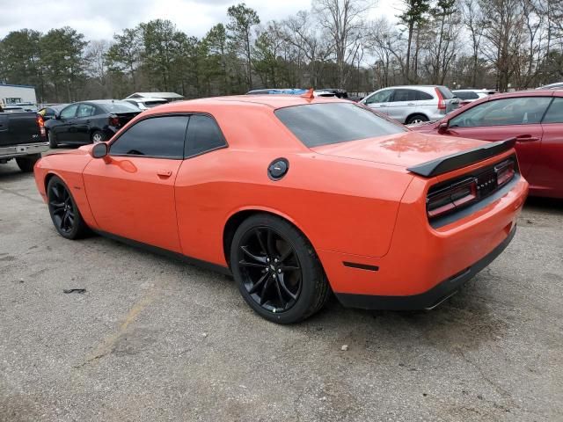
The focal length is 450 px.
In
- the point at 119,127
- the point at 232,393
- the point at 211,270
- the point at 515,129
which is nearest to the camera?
the point at 232,393

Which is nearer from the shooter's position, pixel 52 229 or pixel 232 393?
pixel 232 393

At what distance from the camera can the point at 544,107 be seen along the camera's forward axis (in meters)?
5.21

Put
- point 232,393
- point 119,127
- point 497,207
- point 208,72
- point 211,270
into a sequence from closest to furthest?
point 232,393
point 497,207
point 211,270
point 119,127
point 208,72

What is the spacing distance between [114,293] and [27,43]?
71.5m

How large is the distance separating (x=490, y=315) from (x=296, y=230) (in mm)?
1427

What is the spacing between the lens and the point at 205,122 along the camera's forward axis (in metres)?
3.33

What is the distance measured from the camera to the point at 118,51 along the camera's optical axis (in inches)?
2361

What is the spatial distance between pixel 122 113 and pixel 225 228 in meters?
11.1

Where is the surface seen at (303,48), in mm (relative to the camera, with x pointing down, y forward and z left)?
(-18633, 51281, -2575)

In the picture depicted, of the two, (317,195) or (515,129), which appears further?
(515,129)

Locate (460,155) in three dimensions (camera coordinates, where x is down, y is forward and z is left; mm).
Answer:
(-304, 2430, -974)

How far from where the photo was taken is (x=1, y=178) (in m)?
9.63

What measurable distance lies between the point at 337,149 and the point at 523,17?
26.6 meters

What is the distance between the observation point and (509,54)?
1861cm

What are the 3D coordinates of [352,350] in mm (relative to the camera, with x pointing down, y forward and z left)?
(819, 2623, -416)

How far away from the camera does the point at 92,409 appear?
222 cm

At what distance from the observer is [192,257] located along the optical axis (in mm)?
3451

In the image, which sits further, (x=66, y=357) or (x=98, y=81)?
(x=98, y=81)

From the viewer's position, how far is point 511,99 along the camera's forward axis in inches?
218

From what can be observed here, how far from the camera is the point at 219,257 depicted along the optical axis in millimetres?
3217

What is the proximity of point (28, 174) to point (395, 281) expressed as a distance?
32.8 feet

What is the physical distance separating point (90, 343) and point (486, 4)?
1671 inches
